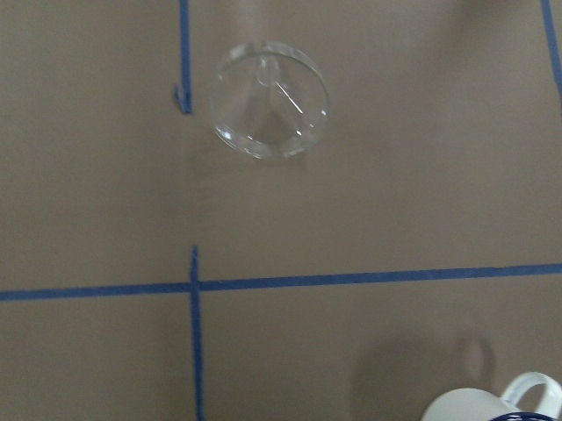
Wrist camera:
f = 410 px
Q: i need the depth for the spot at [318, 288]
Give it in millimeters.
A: Roughly 401 millimeters
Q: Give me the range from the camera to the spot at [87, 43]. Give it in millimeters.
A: Roughly 444 millimeters
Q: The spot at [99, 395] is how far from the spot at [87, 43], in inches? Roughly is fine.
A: Roughly 14 inches
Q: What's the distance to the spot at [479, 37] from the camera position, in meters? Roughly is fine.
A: Roughly 0.44 meters
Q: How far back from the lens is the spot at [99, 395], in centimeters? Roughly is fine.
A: Roughly 39 centimeters
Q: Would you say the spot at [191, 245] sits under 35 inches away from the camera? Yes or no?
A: Yes
